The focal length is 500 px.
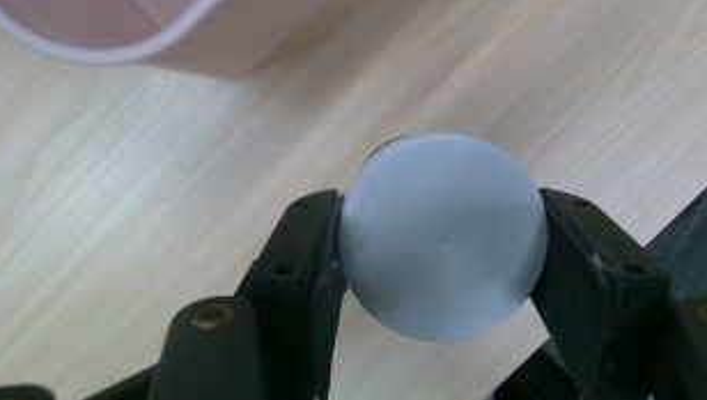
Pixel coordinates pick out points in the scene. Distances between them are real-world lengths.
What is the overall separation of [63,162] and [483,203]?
8.11 inches

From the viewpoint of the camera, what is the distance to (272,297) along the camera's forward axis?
0.075 m

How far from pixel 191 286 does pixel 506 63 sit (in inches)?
7.29

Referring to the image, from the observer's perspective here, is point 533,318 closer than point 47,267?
No

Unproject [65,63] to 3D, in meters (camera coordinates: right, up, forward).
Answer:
(-0.123, 0.059, 0.222)

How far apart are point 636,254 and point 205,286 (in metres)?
0.209

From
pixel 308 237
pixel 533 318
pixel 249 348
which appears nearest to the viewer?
pixel 249 348

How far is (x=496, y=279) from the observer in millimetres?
94

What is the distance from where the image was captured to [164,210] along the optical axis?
9.33 inches

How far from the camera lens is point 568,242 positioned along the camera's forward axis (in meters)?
0.085

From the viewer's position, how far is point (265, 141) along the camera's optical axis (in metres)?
0.234

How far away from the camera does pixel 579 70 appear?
238mm

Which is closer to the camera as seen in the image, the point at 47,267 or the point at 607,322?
the point at 607,322

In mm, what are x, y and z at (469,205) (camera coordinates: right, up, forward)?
(22, -1, 93)

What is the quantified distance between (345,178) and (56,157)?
0.128 meters

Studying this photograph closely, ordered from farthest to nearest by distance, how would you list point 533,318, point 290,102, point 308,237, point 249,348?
point 533,318
point 290,102
point 308,237
point 249,348

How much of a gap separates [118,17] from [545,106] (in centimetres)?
18.8

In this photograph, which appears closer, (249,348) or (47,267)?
(249,348)

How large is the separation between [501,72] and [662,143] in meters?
0.096

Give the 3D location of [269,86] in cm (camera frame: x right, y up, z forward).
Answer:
(-3.8, 5.2, 23.0)

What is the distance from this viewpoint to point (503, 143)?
242 millimetres

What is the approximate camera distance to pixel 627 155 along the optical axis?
0.248m

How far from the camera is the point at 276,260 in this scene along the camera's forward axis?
0.080 metres
